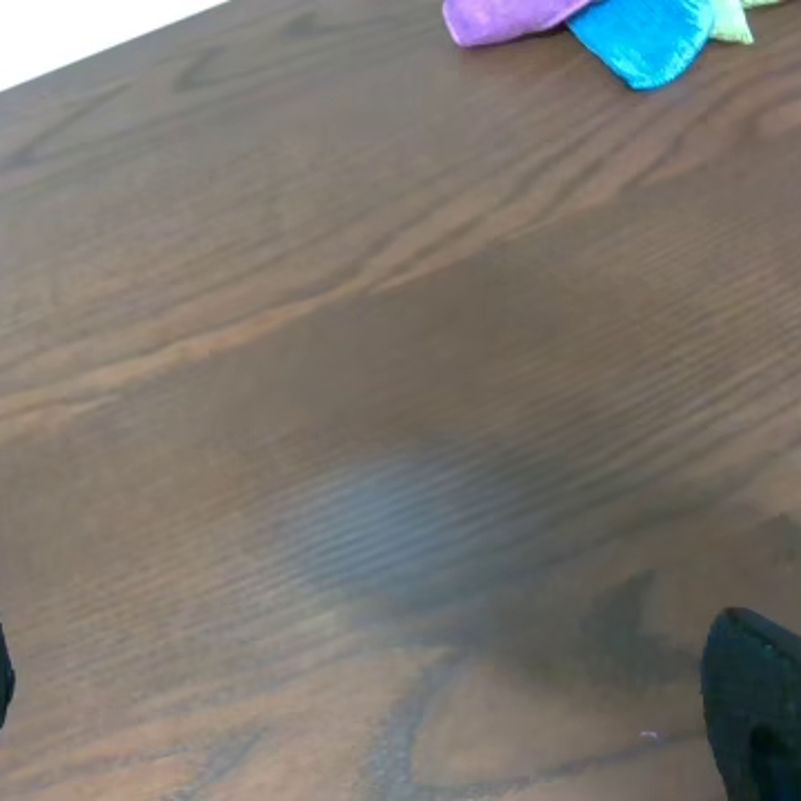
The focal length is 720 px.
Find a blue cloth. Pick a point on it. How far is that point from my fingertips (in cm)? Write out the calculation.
Where the fingertips would meet: pixel (343, 662), depth ≈ 9.5 cm
Blue cloth: pixel (646, 34), depth ≈ 42.4 cm
Forward = object depth − fingertip depth = 42.4 − 9.5 = 32.9 cm
Right of the fingertips ≈ 17.9 cm
Down from the fingertips ≈ -25.0 cm
Total distance = √(forward² + right² + down²) = √(32.9² + 17.9² + (-25.0)²) = 45.0 cm
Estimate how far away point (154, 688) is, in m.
0.29
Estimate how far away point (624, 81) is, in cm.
43.2
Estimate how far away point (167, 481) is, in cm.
33.9
